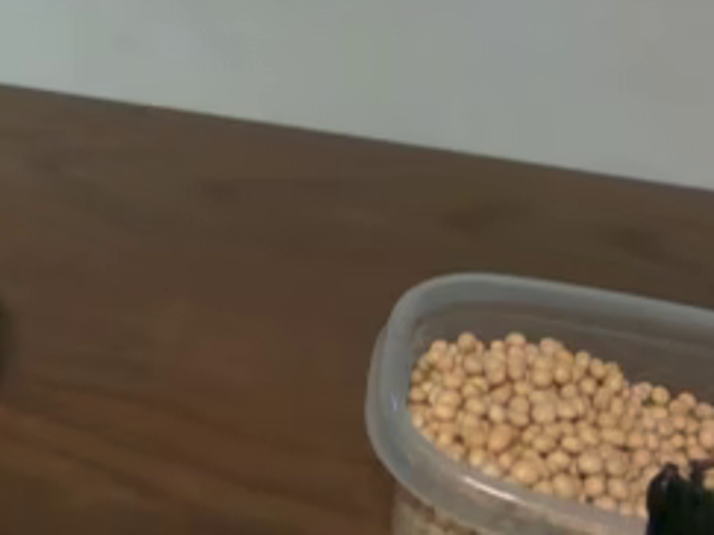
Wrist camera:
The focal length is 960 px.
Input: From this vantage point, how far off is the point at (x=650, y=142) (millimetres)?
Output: 597 mm
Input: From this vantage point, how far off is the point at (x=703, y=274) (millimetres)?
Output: 518 mm
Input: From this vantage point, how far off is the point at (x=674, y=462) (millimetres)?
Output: 313 mm
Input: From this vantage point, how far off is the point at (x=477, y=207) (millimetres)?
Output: 551 mm
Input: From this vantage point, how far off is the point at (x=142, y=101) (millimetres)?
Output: 618 mm
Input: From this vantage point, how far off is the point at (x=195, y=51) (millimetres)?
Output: 597 mm
